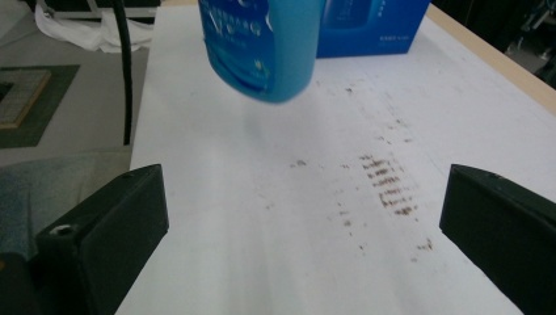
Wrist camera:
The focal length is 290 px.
Check: the spot at (363, 34) nearer than 0.7m to camera? yes
Which of the spot at (480, 290) and the spot at (481, 234) is the camera farther from? spot at (480, 290)
If you measured straight from the spot at (488, 231) to the spot at (481, 234) with a ruler, what would you get (meters)? 0.003
The spot at (332, 42) — depth (meters)? 0.402
How far apart, point to point, are the spot at (51, 26) and the spot at (303, 125) (meters)? 1.961
At what distance from the camera does the spot at (303, 125) appear (meters)? 0.318
